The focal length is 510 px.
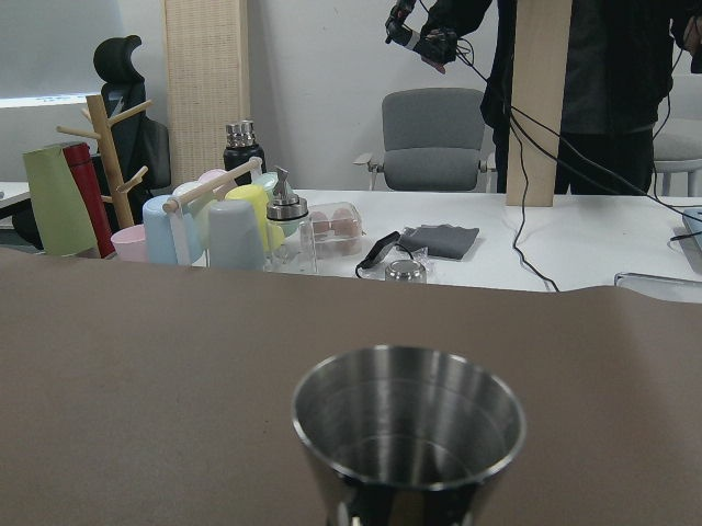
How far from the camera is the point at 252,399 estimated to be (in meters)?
0.38

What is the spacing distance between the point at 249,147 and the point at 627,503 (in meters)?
0.75

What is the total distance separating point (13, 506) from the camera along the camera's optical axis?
0.30 meters

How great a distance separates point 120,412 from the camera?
1.235ft

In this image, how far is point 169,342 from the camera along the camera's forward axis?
46.2 cm

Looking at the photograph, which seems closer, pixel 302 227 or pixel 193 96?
pixel 302 227

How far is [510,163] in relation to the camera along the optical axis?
103.9 cm

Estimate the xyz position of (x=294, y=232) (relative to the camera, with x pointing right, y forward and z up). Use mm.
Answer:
(-70, 628, 41)

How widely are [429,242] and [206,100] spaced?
1815 millimetres

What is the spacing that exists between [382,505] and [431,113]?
2.16 m

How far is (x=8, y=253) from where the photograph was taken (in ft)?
2.29

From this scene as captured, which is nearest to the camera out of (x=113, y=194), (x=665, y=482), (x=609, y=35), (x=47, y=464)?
(x=665, y=482)

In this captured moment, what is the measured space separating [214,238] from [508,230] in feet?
1.83

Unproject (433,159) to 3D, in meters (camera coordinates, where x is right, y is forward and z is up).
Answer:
(0.354, 2.196, 0.459)

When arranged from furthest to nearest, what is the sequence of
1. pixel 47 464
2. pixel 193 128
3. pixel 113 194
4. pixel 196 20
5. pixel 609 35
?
pixel 193 128 → pixel 196 20 → pixel 609 35 → pixel 113 194 → pixel 47 464

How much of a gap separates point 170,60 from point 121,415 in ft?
7.56

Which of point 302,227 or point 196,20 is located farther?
point 196,20

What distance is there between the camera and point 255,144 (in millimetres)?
881

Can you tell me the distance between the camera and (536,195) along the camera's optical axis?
1049 mm

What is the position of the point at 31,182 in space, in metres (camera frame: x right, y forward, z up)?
(-0.439, 0.698, 0.115)

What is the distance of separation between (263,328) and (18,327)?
0.830 feet

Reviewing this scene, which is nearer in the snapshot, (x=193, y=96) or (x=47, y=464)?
(x=47, y=464)

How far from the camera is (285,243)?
2.068ft
